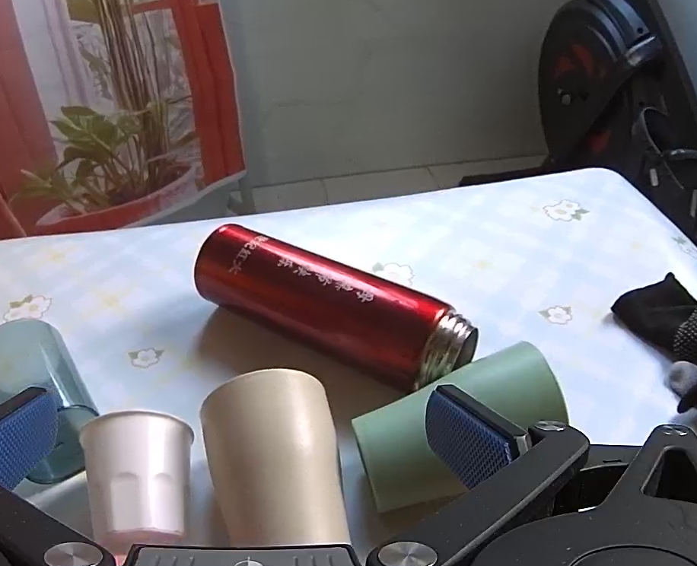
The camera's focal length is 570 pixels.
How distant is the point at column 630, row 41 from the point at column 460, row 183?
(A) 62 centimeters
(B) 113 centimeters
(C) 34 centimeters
(A)
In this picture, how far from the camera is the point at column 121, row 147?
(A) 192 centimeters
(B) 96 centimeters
(B)
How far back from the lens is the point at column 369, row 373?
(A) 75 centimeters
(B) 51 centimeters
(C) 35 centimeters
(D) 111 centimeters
(C)
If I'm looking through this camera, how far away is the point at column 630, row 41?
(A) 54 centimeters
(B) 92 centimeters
(B)
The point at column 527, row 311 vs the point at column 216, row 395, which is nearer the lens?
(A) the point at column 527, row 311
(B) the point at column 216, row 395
(B)
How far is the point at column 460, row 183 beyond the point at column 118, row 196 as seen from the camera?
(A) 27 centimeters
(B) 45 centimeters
(B)
